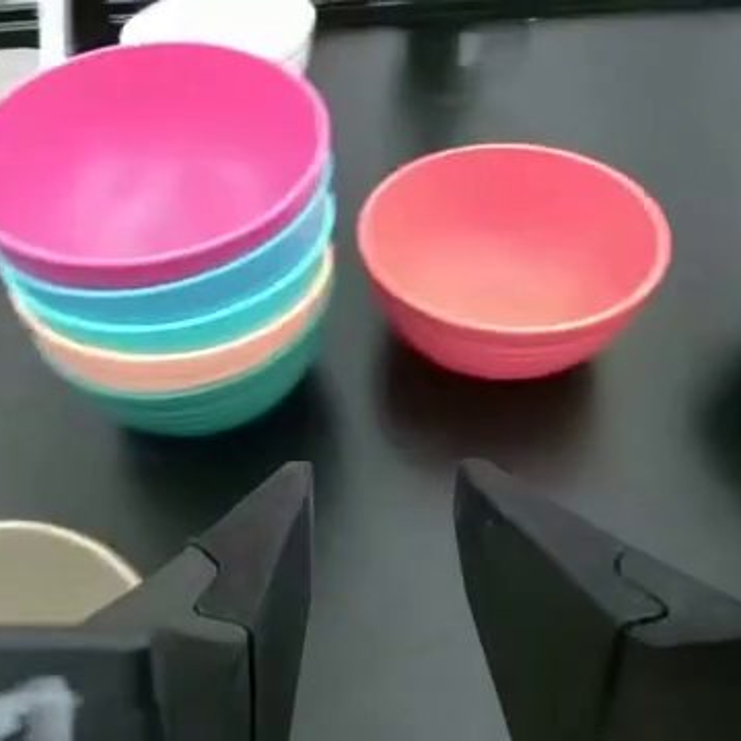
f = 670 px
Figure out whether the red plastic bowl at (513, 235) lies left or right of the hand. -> right
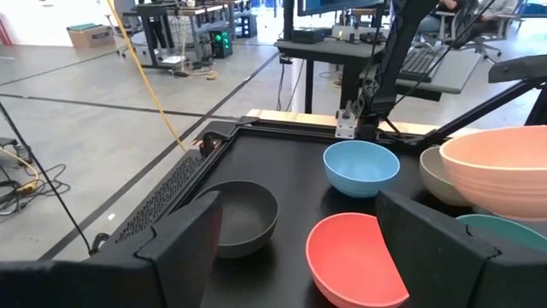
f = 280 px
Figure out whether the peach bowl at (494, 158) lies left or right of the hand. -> right
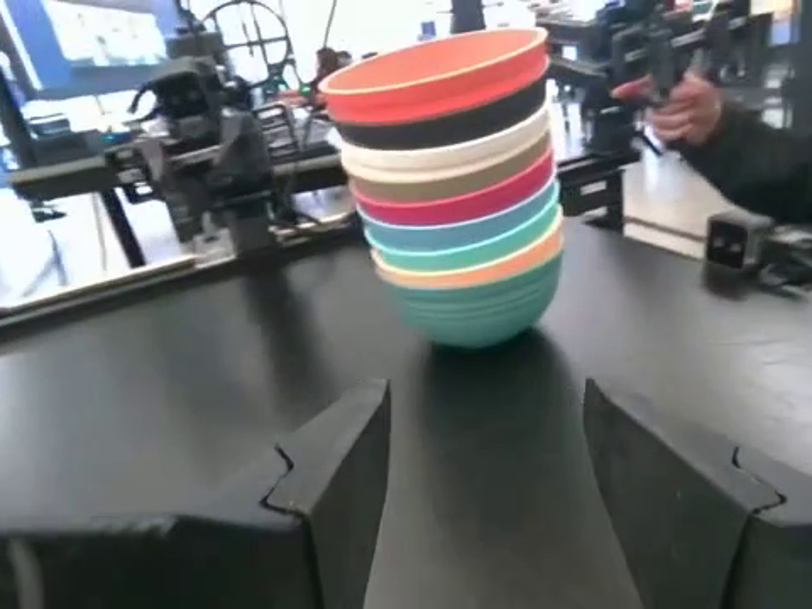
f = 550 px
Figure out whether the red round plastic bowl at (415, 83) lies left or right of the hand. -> left
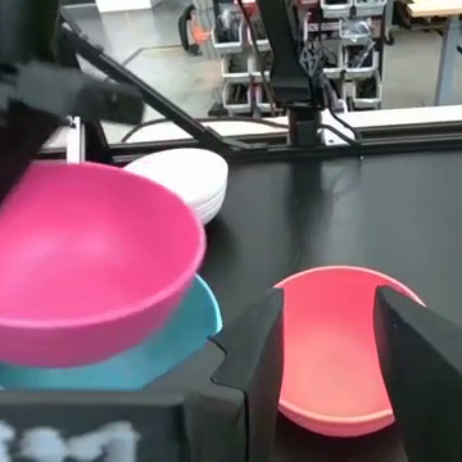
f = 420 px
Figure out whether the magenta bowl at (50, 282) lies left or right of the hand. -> left
